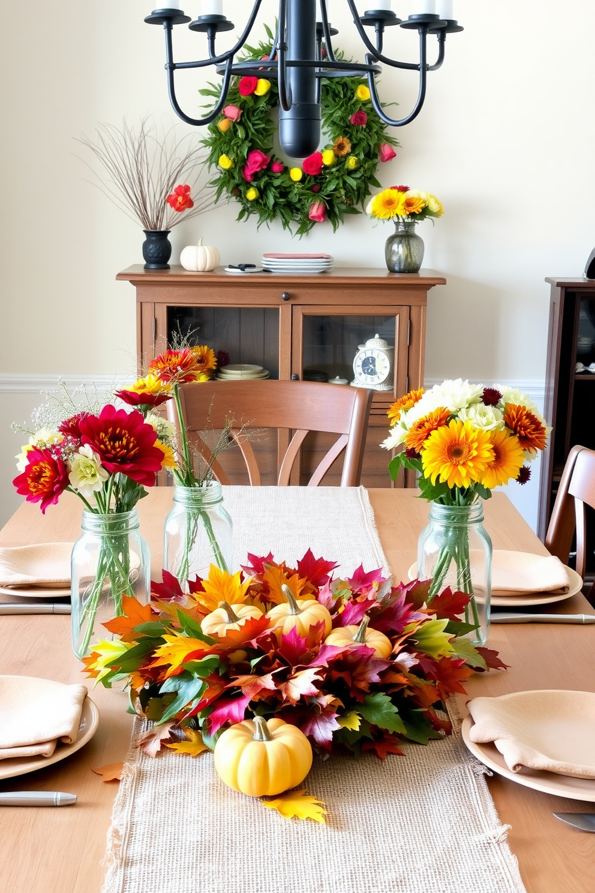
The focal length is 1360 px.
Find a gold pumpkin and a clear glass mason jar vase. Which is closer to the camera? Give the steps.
Gold pumpkin: pixel (262, 757), depth ≈ 157.1 cm
Clear glass mason jar vase: pixel (106, 574), depth ≈ 182.7 cm
Comparison: 157.1 < 182.7
Closer: gold pumpkin
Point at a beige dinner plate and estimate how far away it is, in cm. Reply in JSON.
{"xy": [528, 596], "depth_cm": 211.4}
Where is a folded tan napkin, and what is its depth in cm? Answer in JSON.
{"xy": [527, 574], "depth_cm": 218.7}
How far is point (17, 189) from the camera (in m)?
4.112
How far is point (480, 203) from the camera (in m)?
4.133
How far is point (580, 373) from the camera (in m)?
3.960
